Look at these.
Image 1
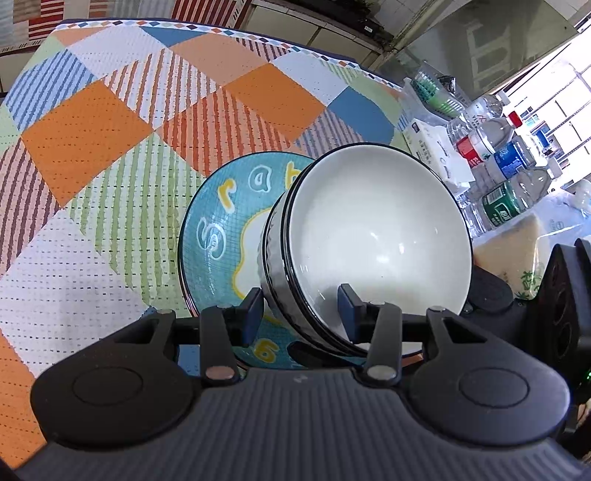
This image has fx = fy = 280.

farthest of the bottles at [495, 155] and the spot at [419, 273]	The bottles at [495, 155]
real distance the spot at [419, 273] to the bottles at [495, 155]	38.7 cm
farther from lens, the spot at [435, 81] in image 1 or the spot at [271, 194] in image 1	The spot at [435, 81] in image 1
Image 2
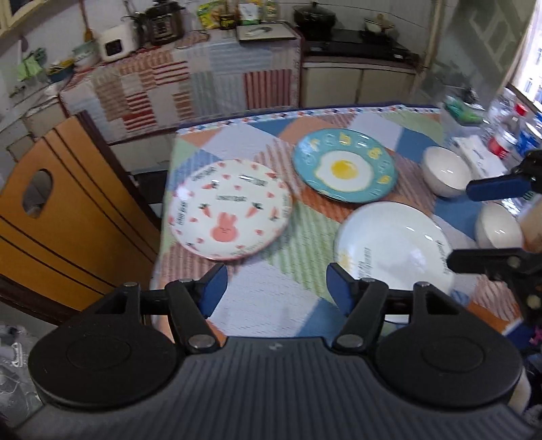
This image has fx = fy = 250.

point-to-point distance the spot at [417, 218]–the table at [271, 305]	26.7 cm
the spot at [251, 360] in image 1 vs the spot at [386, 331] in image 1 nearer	The spot at [386, 331] in image 1
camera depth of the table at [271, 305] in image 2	33.1 cm
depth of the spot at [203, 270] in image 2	36.2 cm
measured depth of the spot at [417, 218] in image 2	36.7 cm
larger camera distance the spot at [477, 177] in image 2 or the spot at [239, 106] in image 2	The spot at [239, 106] in image 2
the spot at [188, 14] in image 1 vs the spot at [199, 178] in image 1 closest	The spot at [199, 178] in image 1
